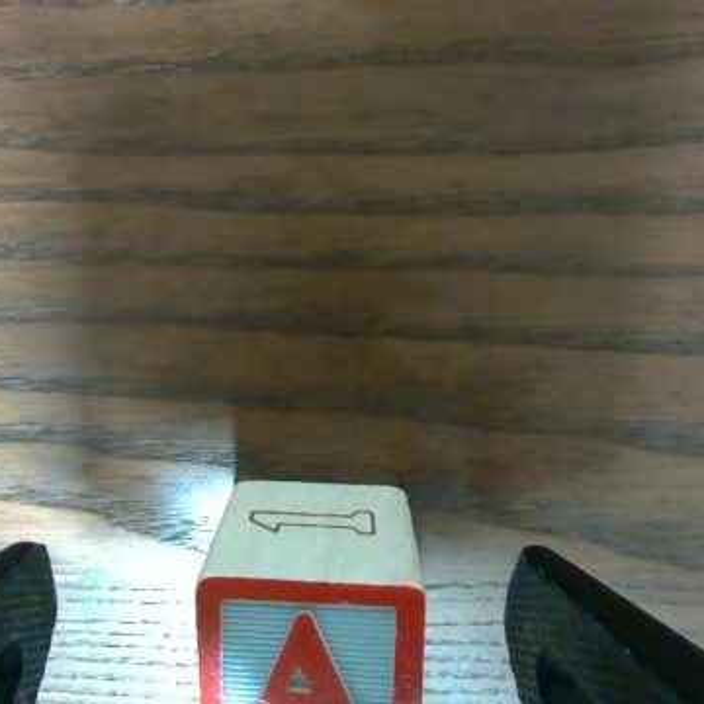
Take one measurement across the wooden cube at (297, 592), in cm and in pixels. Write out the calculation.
Actual size ≈ 2.8 cm
Edge pixels: (198, 592), (423, 592)
Size in the image = 423 - 198 = 225 px
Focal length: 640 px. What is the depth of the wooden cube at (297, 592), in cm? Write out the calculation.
Depth = focal length × actual size / size in the image = 640 × 2.8 / 225 = 8.0 cm
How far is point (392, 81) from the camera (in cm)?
9.5
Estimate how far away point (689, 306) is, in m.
0.098
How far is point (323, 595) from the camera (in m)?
0.079
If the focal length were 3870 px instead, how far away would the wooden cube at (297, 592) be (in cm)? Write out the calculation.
Depth = focal length × actual size / size in the image = 3870 × 2.8 / 225 = 48.2 cm
